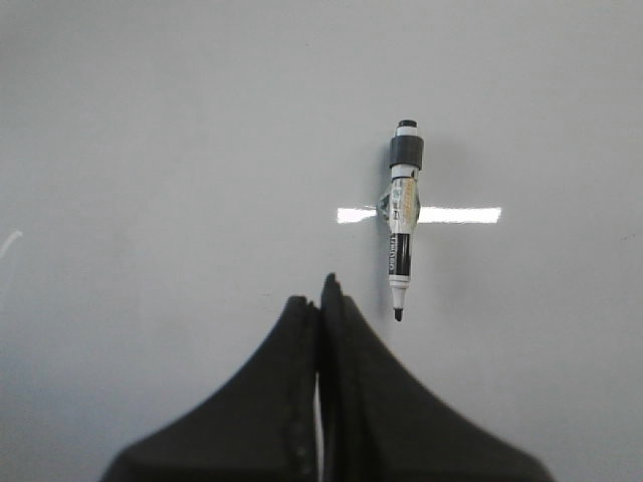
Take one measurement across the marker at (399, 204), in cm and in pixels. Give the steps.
Actual size ~ 13.7 cm
Opposite edges: (393, 312), (404, 121)
Apparent size = sqrt((404 - 393)**2 + (312 - 121)**2) = 191 px
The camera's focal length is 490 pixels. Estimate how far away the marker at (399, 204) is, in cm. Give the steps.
Depth = focal length * actual size / apparent size = 490 * 13.7 / 191 = 35.1 cm
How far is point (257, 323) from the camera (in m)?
0.35
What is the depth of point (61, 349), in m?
0.34
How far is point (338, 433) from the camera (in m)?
0.08
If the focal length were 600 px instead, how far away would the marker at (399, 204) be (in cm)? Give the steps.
Depth = focal length * actual size / apparent size = 600 * 13.7 / 191 = 43.0 cm
